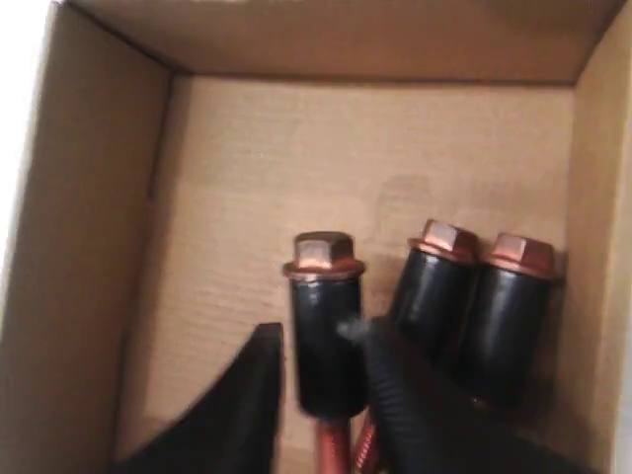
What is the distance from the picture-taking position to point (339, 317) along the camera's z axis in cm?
10.7

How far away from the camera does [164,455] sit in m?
0.071

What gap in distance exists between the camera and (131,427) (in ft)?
0.601

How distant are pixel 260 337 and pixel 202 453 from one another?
0.040 m

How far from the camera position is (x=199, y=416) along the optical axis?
8.1cm

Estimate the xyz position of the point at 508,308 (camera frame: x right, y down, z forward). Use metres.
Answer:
(0.050, 0.024, 0.129)

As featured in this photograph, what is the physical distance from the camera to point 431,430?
75 millimetres

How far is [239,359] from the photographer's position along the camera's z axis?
3.94 inches

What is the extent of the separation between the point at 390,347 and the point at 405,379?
0.041 ft

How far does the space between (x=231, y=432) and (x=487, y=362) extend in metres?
0.079

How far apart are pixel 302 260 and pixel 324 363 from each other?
0.91 inches

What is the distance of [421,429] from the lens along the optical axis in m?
0.076

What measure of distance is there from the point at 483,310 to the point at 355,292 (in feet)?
0.146

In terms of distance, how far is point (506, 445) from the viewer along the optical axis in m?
0.070

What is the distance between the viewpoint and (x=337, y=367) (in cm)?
10.7

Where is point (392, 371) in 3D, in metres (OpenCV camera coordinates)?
(0.014, 0.030, 0.094)

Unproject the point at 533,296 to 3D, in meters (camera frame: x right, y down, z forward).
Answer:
(0.056, 0.021, 0.129)
